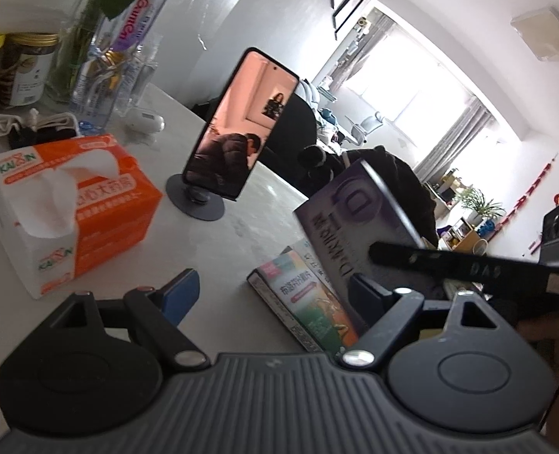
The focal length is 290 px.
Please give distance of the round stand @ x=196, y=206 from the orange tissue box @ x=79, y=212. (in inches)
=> It comes to 8.0 inches.
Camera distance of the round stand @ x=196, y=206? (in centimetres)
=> Somewhere near 35.6 centimetres.
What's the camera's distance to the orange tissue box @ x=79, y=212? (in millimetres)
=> Somewhere near 154 millimetres.
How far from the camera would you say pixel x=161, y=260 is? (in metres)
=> 0.262 metres or so.
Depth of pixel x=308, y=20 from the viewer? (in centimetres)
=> That's 136.1 centimetres.
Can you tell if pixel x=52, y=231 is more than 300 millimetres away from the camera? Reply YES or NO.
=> NO
